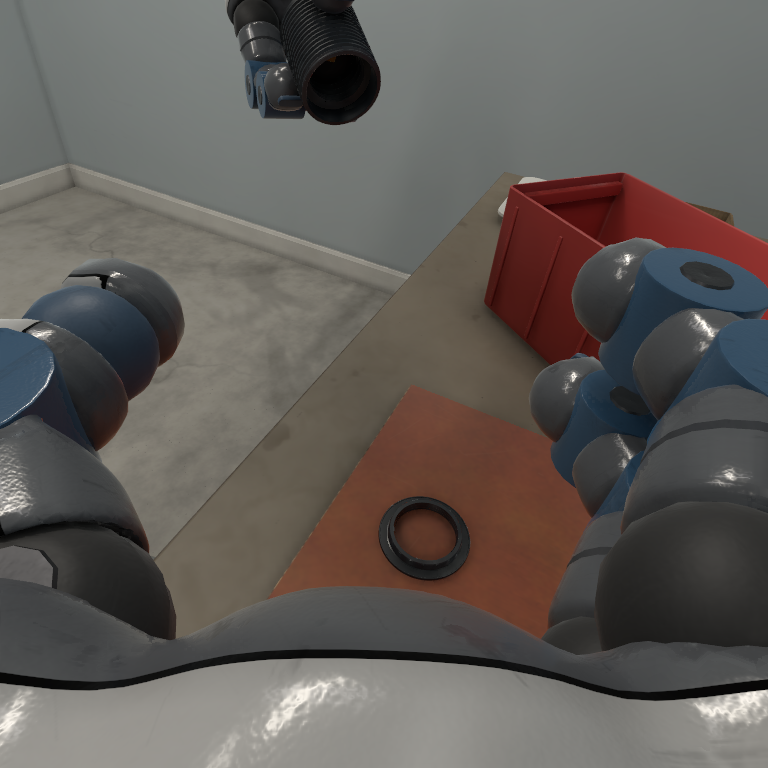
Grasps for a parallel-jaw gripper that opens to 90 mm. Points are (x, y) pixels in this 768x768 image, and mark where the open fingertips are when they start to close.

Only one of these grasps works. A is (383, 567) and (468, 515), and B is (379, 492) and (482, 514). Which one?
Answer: A

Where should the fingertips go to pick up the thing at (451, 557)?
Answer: [[372, 519], [478, 554]]

